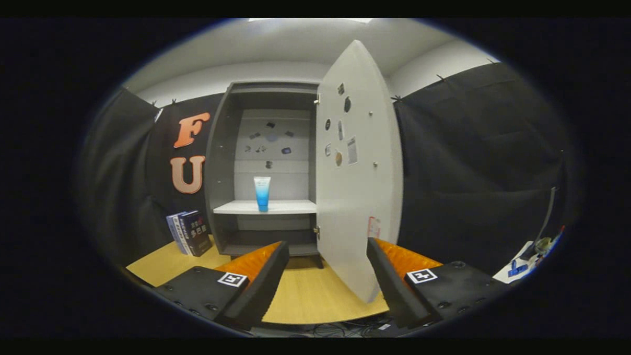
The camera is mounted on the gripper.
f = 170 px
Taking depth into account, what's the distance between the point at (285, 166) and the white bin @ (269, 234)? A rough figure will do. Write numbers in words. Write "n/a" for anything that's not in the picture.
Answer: n/a
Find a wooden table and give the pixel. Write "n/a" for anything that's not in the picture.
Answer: (307, 298)
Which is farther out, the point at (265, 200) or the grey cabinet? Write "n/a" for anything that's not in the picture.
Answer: the grey cabinet
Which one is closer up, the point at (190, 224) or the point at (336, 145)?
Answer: the point at (336, 145)
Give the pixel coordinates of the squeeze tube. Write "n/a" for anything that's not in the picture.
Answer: (261, 193)
